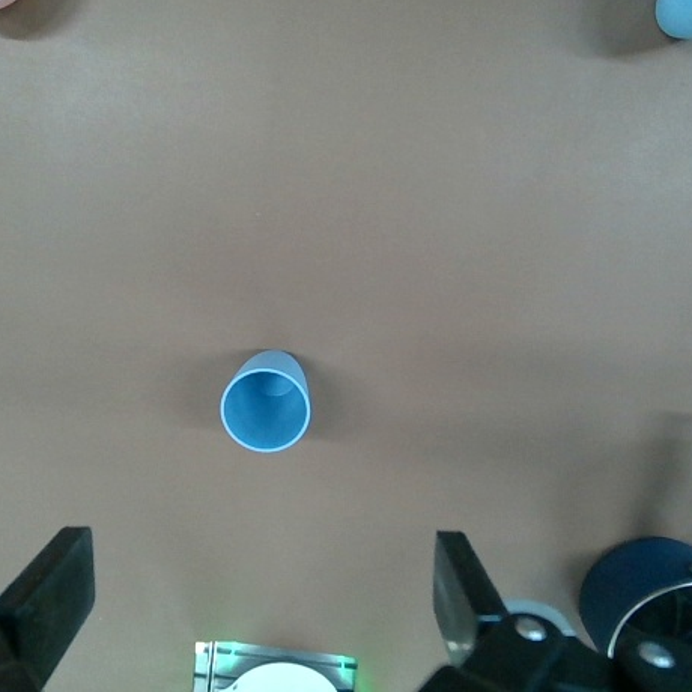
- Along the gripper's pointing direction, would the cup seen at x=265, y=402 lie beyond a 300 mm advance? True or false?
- True.
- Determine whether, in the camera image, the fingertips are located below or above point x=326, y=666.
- Above.
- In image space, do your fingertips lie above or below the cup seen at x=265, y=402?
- Below.
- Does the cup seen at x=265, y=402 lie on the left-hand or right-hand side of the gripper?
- Left.
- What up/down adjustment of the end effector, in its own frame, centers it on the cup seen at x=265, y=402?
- Down 60 mm.
